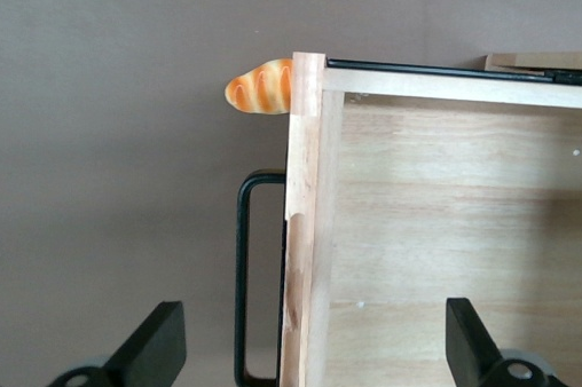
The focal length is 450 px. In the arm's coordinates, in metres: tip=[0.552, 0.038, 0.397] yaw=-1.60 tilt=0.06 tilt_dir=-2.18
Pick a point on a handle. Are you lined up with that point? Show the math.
Handle: at (253, 386)
Where the gripper would land: (313, 207)
Offset right in the picture ~ -0.048 m
Offset up in the picture ~ -0.151 m
Picture right, in the arm's axes = (cos(yaw), sin(yaw)) = (cos(-1.60), sin(-1.60)) = (-0.029, -1.000)
Picture up, in the arm's axes = (-sin(yaw), cos(yaw)) = (1.000, -0.029)
Move = offset right * picture right + offset up * picture up = -0.048 * (-0.029, -1.000) + (-0.151) * (1.000, -0.029) = (-0.150, 0.052) m
Target = tip + move = (0.552, 0.038) + (-0.150, 0.052) = (0.402, 0.090) m
Length of the move = sqrt((-0.150)**2 + 0.052**2) = 0.159 m
Lined up (within 0.02 m)? 0.159 >= 0.02, so no
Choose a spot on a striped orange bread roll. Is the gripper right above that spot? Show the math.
Striped orange bread roll: at (261, 91)
Where the gripper would land: (313, 207)
Offset right in the picture ~ -0.060 m
Offset up in the picture ~ 0.043 m
Picture right, in the arm's axes = (cos(yaw), sin(yaw)) = (cos(-1.60), sin(-1.60)) = (-0.029, -1.000)
Picture up, in the arm's axes = (-sin(yaw), cos(yaw)) = (1.000, -0.029)
Move = offset right * picture right + offset up * picture up = -0.060 * (-0.029, -1.000) + 0.043 * (1.000, -0.029) = (0.045, 0.059) m
Target = tip + move = (0.552, 0.038) + (0.045, 0.059) = (0.597, 0.097) m
Length of the move = sqrt(0.045**2 + 0.059**2) = 0.074 m
Lined up (within 0.02 m)? 0.074 >= 0.02, so no
